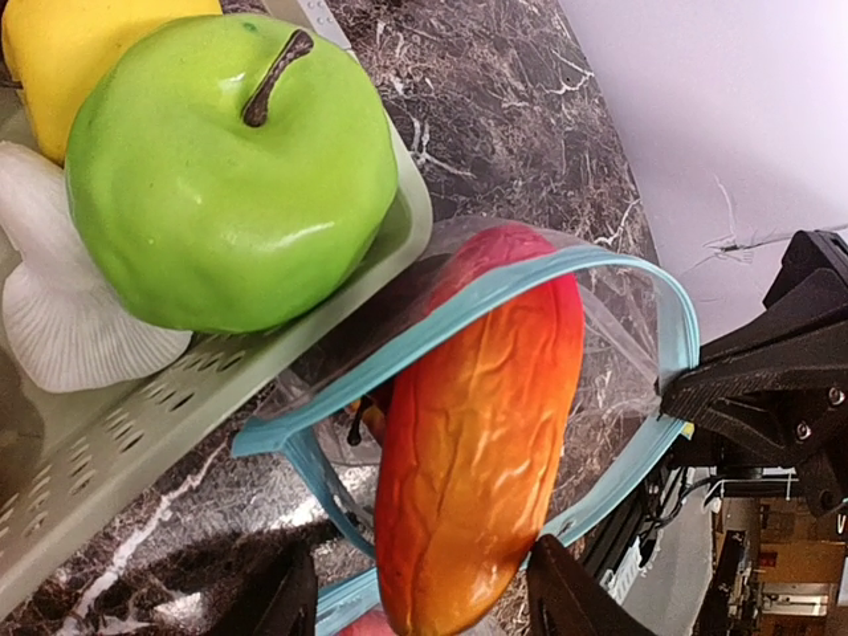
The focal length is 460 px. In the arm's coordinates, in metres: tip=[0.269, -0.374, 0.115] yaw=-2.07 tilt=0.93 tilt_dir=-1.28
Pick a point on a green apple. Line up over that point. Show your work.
Green apple: at (231, 166)
Spot straight below the gripper: (423, 560)
Error right in the picture ≈ -0.048 m
Error up in the picture ≈ 0.076 m
Picture right, in the arm's axes = (cos(yaw), sin(yaw)) = (cos(-2.07), sin(-2.07)) = (-0.479, -0.878)
Picture up, in the arm's axes = (-sin(yaw), cos(yaw)) = (0.878, -0.479)
Move = error right · picture right + error up · picture up = -0.048 · (-0.479, -0.878) + 0.076 · (0.878, -0.479) = (0.090, 0.006) m
Target = tip + move = (0.269, -0.374) + (0.090, 0.006) = (0.359, -0.368) m
Distance to move = √(0.090² + 0.006²) = 0.090 m
Lined up to begin with (within 0.02 m)? 0.090 ≥ 0.02, so no
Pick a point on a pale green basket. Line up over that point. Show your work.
Pale green basket: at (48, 522)
Spot straight below the gripper: (423, 560)
Error right in the picture ≈ -0.076 m
Error up in the picture ≈ 0.010 m
Picture right, in the arm's axes = (cos(yaw), sin(yaw)) = (cos(-2.07), sin(-2.07)) = (-0.479, -0.878)
Picture up, in the arm's axes = (-sin(yaw), cos(yaw)) = (0.878, -0.479)
Move = error right · picture right + error up · picture up = -0.076 · (-0.479, -0.878) + 0.010 · (0.878, -0.479) = (0.045, 0.062) m
Target = tip + move = (0.269, -0.374) + (0.045, 0.062) = (0.314, -0.312) m
Distance to move = √(0.045² + 0.062²) = 0.077 m
Lined up to begin with (within 0.02 m)? 0.077 ≥ 0.02, so no
